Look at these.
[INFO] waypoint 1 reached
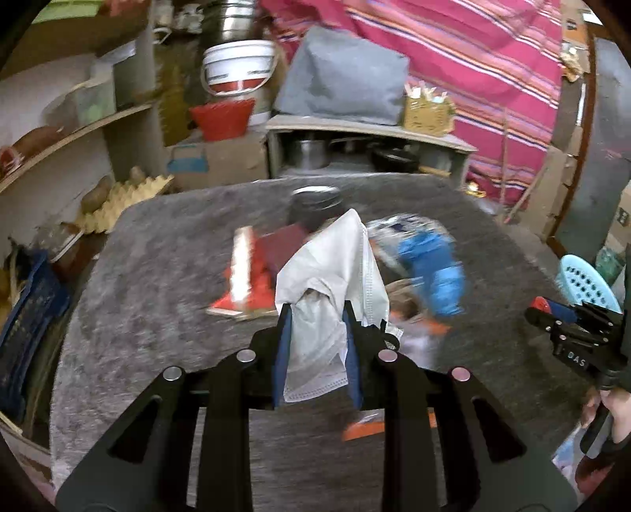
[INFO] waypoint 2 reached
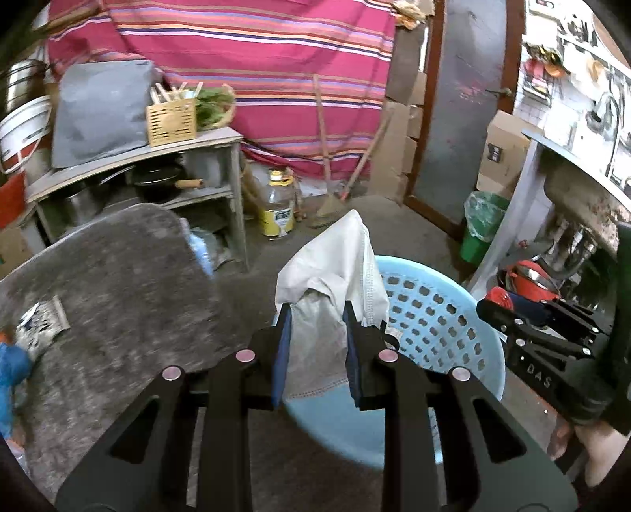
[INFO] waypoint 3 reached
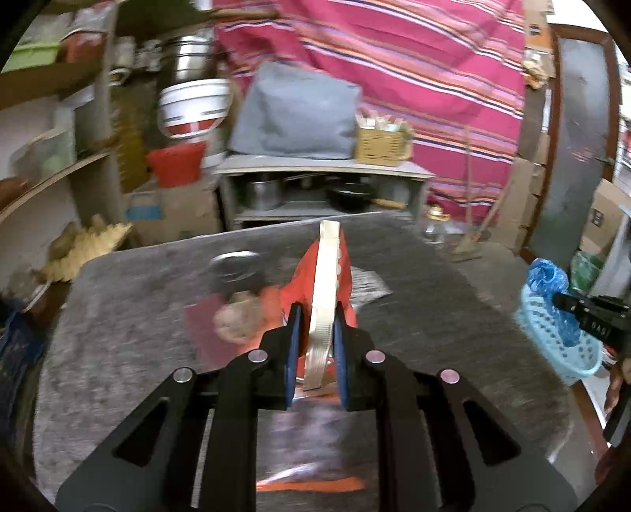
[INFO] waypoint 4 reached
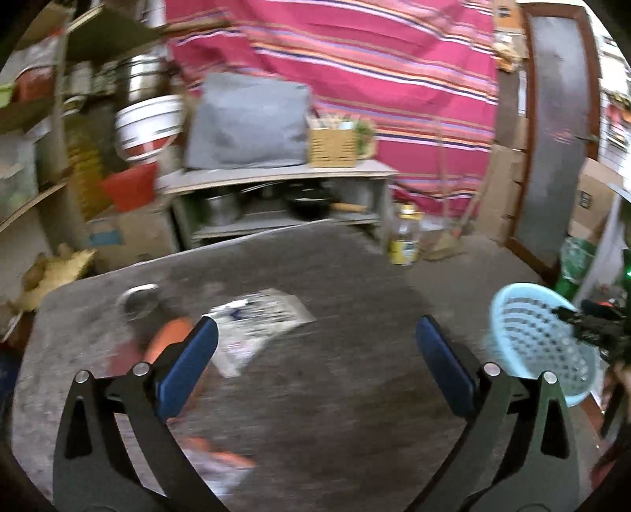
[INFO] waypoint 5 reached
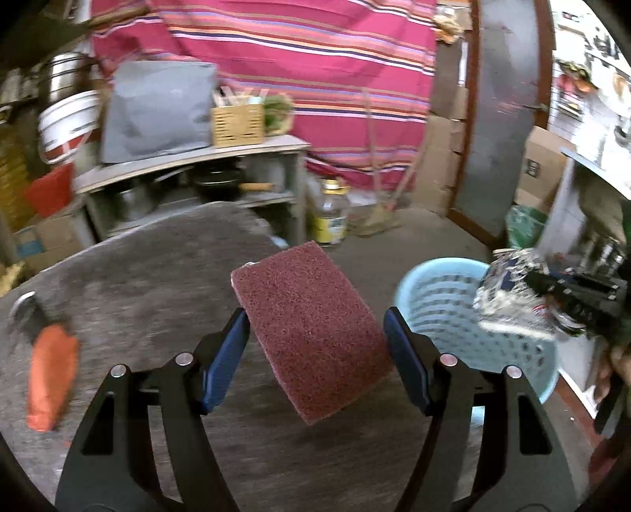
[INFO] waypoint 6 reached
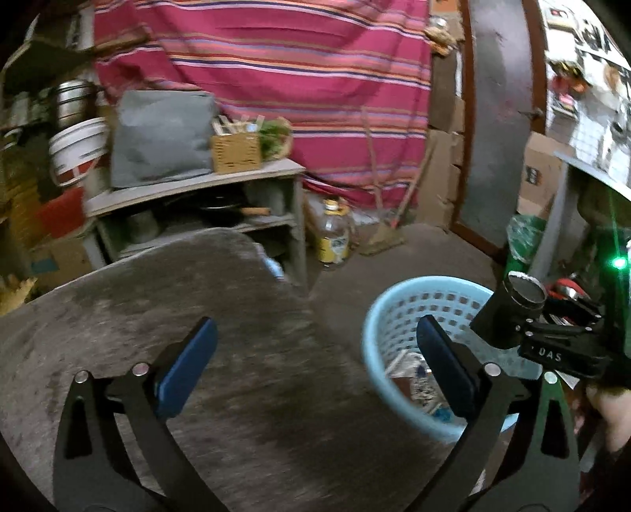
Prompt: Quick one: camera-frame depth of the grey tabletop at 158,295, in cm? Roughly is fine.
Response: 32 cm

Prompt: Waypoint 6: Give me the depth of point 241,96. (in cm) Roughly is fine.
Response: 90 cm

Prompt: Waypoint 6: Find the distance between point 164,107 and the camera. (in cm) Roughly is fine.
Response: 60 cm

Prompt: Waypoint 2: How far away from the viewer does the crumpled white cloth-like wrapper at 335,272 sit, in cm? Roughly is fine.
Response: 14 cm

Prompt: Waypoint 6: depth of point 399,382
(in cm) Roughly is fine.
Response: 33 cm

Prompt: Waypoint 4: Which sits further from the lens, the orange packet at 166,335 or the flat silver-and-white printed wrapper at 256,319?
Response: the flat silver-and-white printed wrapper

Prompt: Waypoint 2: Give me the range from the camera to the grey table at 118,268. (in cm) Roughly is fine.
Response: 25 cm

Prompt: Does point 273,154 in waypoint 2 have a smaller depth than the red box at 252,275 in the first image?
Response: no

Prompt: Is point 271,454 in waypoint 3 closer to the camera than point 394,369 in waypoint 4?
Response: yes

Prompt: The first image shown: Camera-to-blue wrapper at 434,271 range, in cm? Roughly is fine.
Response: 19 cm

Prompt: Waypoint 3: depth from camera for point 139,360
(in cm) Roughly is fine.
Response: 22 cm

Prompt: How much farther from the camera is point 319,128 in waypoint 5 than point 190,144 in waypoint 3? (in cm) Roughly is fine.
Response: 40 cm

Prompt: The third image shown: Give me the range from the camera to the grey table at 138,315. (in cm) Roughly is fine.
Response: 28 cm

